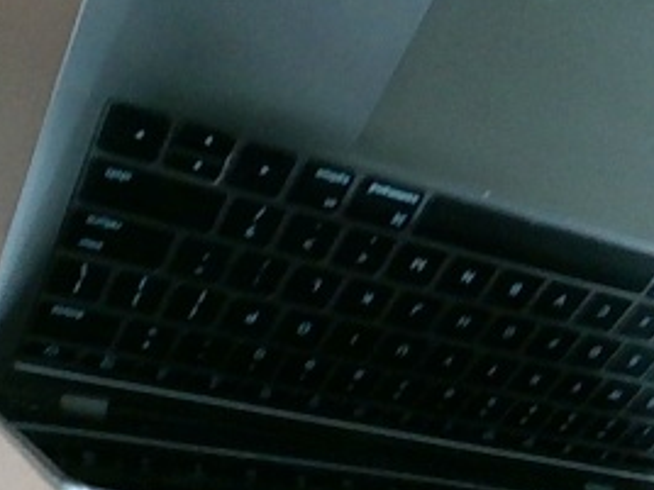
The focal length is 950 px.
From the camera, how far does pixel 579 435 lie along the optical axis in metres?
0.384

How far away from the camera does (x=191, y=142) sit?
0.860 ft

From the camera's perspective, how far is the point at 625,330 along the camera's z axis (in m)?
0.348

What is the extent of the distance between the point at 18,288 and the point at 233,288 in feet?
0.217

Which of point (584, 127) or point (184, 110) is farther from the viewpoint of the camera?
point (584, 127)

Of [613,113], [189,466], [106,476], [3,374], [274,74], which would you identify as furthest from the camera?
[3,374]

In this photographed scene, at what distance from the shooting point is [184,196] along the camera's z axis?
0.273m

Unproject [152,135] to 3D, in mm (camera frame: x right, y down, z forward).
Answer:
(-48, -30, 258)

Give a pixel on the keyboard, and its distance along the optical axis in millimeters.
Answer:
(403, 313), 321 millimeters

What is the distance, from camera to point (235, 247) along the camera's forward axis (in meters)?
0.289

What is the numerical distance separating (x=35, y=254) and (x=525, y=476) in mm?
213

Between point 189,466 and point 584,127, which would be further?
point 584,127

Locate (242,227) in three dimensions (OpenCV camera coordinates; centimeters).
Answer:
(-2.6, -0.5, 28.5)

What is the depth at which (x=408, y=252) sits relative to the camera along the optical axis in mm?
303

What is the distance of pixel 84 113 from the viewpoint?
25.0 cm

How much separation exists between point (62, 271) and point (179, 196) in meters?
0.044

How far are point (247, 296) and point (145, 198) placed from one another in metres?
0.051

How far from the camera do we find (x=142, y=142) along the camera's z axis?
0.259 m
